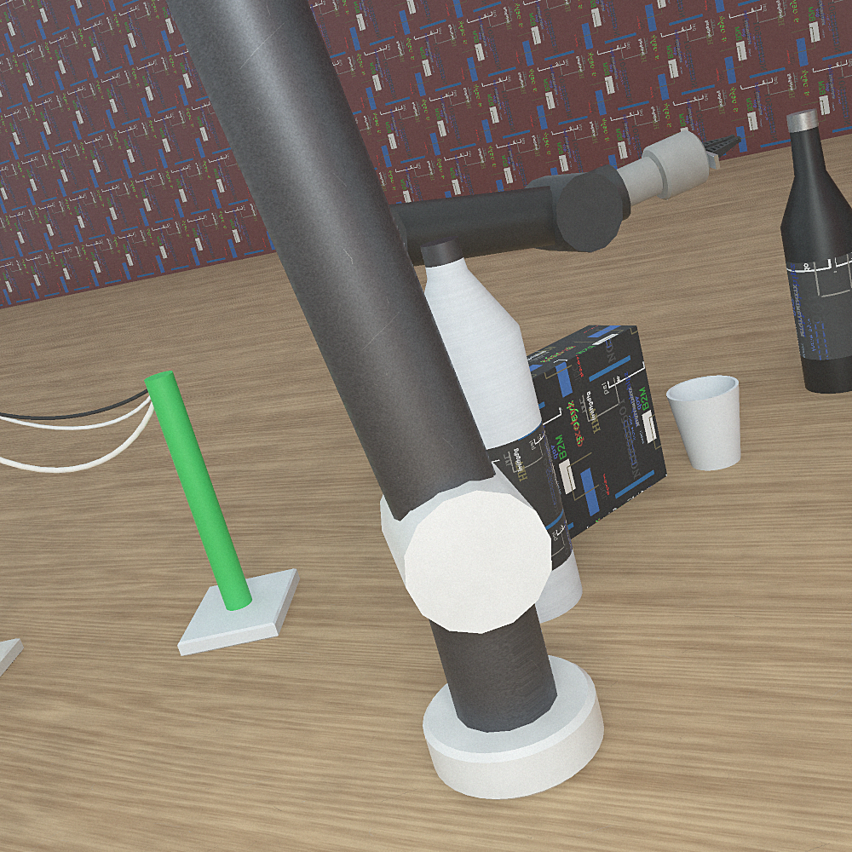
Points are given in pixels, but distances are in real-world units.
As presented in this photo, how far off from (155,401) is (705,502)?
0.512 m

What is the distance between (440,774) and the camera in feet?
2.152

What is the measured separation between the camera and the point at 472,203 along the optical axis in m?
1.190

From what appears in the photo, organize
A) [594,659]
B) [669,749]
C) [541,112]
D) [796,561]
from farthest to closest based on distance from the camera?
[541,112], [796,561], [594,659], [669,749]

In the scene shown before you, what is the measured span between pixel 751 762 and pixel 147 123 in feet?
13.570

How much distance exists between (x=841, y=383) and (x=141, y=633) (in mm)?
785

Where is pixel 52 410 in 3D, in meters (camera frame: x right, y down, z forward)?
(-0.815, -0.034, 2.220)

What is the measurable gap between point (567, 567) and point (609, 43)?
9.252ft

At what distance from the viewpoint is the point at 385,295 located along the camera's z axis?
1.821 ft

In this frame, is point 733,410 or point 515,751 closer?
point 515,751

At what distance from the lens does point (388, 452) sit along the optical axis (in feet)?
1.917

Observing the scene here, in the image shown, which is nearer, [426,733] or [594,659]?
[426,733]

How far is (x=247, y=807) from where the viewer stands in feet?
2.272

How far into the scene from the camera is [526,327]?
1.795 meters

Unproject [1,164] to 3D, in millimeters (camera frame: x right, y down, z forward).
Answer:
(-1966, -1213, 4713)

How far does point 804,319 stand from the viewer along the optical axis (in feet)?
3.653

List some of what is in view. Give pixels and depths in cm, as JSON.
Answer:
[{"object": "cup", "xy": [708, 420], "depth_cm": 99.0}]

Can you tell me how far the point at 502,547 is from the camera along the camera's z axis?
589mm
